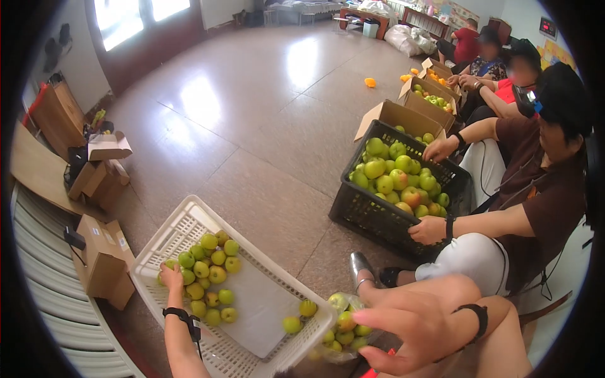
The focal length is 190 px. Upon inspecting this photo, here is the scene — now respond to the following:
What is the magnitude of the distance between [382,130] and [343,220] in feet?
1.278

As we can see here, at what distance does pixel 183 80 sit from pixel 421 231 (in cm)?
234.2

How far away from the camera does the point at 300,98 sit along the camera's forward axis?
1.219 m

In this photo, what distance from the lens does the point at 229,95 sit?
1.303 meters

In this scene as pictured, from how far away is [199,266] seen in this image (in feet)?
1.774

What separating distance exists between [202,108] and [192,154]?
0.500 m

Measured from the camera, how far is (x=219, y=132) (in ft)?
3.436

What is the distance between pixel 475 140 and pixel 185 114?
5.626 ft

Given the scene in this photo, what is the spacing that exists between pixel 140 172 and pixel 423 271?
1459mm

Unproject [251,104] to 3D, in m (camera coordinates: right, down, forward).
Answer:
(-0.358, -0.530, 1.201)

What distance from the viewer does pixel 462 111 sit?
40.26 inches

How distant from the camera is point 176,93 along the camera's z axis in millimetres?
1405

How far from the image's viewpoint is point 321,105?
1166mm

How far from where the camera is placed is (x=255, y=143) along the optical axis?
3.244 feet

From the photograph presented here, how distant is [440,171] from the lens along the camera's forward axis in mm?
662

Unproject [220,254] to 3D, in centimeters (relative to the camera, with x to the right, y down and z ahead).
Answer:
(-30.2, 26.1, 61.3)

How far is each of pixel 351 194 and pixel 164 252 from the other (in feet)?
2.112

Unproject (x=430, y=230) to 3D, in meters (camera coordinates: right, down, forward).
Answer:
(0.348, 0.133, 0.440)
